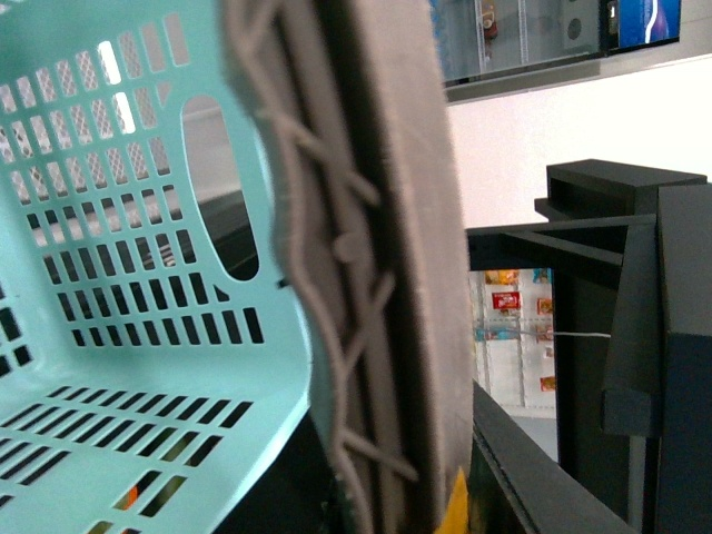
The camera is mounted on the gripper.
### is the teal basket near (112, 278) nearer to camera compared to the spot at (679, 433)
No

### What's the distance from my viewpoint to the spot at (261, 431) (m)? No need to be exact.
0.24 meters

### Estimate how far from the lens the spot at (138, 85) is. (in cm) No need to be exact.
24 centimeters

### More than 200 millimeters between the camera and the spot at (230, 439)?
Yes

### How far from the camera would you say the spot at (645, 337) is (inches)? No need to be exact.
12 inches

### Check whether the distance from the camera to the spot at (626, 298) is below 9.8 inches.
No

